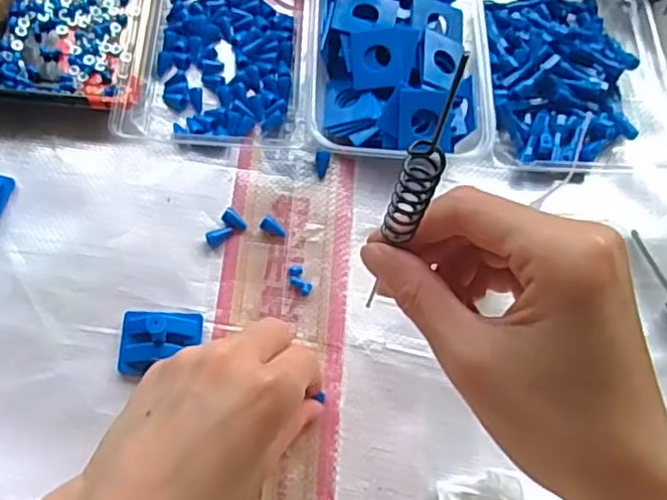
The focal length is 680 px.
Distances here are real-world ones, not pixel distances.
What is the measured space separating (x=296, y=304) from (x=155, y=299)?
8.1 centimetres

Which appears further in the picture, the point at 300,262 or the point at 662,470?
the point at 300,262

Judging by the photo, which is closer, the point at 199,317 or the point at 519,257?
the point at 519,257

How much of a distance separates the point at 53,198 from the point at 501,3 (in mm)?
337

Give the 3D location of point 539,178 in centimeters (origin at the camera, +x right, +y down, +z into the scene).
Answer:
(13.2, -4.8, 44.7)

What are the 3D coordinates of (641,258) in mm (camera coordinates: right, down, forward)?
(183, 3, 420)

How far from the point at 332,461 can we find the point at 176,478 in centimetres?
11.1

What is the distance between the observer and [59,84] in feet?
1.398

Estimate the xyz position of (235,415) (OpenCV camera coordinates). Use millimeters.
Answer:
(-41, 67, 284)

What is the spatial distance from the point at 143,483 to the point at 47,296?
0.153 metres

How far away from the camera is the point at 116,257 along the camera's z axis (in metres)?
0.393

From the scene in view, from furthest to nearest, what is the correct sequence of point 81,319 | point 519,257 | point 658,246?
point 658,246
point 81,319
point 519,257

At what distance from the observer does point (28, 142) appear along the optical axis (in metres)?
0.418

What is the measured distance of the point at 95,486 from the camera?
0.276 metres

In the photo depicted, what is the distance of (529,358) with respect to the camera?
23.2 centimetres

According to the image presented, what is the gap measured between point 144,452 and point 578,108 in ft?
1.140

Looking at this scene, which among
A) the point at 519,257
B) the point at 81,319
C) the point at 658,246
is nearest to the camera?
the point at 519,257

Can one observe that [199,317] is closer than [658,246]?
Yes

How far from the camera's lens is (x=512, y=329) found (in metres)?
0.236

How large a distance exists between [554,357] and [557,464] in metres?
0.037

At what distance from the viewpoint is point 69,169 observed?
41.3cm

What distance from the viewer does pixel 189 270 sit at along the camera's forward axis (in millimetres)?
396

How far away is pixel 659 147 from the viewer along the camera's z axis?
1.520ft
